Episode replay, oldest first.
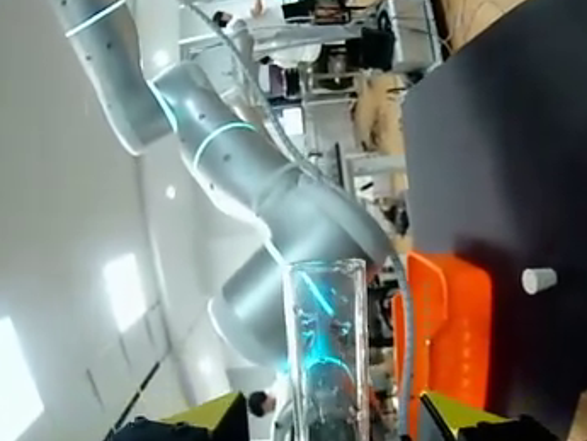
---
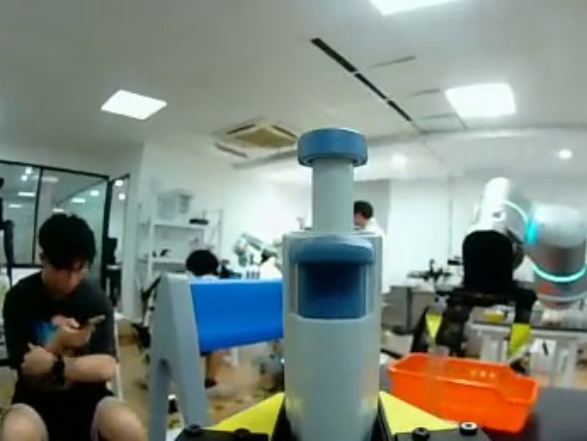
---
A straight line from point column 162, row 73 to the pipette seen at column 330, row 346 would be 343.6 centimeters long.
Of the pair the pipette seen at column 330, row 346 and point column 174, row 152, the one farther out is point column 174, row 152.
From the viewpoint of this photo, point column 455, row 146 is 412.0 centimeters away.
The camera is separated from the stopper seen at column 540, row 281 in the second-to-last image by 24.5 centimeters.
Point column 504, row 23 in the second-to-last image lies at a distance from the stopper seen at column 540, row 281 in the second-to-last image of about 24.4 centimeters.
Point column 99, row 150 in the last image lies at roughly 507.2 centimeters from the camera.
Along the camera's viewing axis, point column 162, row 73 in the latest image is 297.5 centimeters out.
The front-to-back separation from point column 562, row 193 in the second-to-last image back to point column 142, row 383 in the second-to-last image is 266.8 centimeters.
